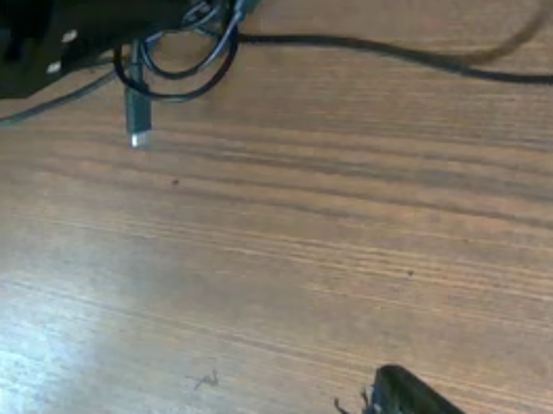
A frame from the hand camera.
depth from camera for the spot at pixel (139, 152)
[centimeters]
35.3 cm
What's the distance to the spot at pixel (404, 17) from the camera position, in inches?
11.3 in
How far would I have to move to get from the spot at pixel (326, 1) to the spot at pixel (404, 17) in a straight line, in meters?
0.035 m
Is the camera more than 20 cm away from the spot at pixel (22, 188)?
yes
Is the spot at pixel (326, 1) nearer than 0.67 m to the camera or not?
yes
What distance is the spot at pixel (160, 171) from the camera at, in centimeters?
34.8 cm
